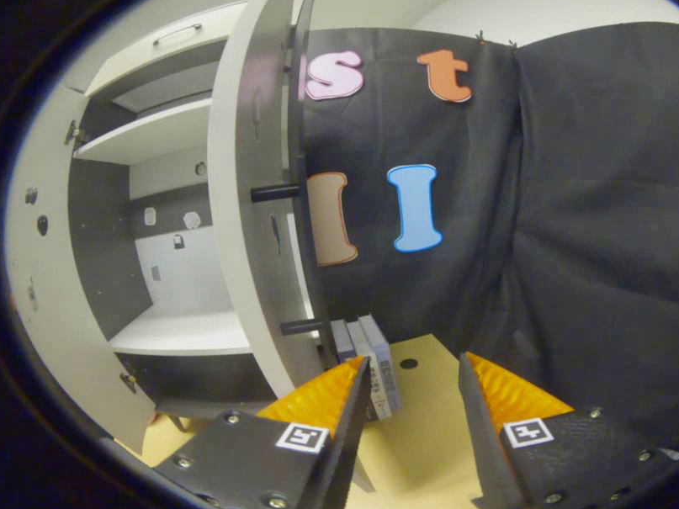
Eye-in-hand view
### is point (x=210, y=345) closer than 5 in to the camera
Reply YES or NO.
NO.

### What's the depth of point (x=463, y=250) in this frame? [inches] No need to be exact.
Close to 18 in.

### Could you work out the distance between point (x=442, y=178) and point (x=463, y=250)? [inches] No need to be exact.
~6 in

